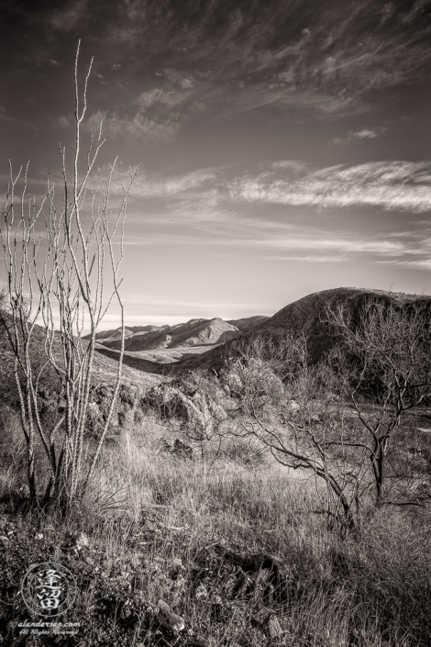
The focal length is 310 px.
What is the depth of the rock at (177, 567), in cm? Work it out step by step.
Opposite edges: (175, 557), (175, 580)
Real size: about 15.3 cm
Size in the image = 580 - 557 = 23 px
Depth = focal length * real size / size in the image = 310 * 15.3 / 23 = 206.2 cm
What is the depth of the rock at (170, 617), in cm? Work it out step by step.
Opposite edges: (156, 603), (184, 628)
Real size: about 18.7 cm
Size in the image = sqrt((184 - 156)^2 + (628 - 603)^2) = 38 px
Depth = focal length * real size / size in the image = 310 * 18.7 / 38 = 152.6 cm
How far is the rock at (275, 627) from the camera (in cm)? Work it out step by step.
Opposite edges: (270, 617), (278, 638)
Real size: about 12.4 cm
Size in the image = sqrt((278 - 270)^2 + (638 - 617)^2) = 22 px
Depth = focal length * real size / size in the image = 310 * 12.4 / 22 = 174.7 cm
